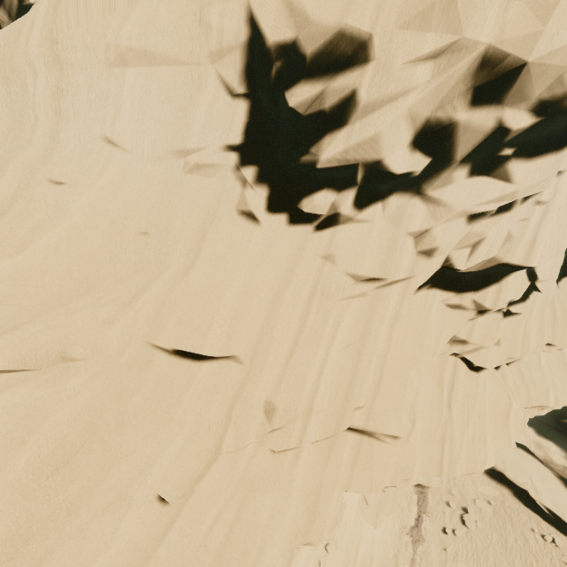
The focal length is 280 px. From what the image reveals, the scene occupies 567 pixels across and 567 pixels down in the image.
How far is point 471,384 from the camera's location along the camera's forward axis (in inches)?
436

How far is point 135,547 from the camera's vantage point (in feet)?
16.6

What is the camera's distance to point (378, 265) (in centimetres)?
728

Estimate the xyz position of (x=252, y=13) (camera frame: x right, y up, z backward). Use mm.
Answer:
(-728, 6241, -6559)

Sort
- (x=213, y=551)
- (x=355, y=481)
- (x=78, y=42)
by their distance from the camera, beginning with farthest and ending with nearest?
(x=355, y=481) > (x=78, y=42) > (x=213, y=551)

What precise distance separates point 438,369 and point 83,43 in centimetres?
1392

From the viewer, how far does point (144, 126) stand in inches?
267

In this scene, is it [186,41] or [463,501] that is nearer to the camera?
[186,41]

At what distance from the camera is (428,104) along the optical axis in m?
5.81

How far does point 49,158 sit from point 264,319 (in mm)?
6078

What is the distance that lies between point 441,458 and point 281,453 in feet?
17.7

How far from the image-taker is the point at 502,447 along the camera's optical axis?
10.4 m

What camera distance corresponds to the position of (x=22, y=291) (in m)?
5.55

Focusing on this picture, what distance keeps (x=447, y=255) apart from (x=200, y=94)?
767 cm

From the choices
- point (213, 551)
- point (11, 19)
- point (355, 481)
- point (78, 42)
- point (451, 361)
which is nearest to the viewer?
point (213, 551)

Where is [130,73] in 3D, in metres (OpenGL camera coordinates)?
(-3.51, 4.83, -6.50)

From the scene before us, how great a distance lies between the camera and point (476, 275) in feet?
29.3

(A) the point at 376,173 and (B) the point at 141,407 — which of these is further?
(A) the point at 376,173

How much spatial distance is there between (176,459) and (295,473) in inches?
112

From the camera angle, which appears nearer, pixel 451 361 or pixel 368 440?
pixel 368 440

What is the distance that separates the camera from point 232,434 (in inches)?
255

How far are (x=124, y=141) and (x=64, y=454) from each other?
668 centimetres

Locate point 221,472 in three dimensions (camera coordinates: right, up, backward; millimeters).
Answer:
(-1380, -4180, -6266)
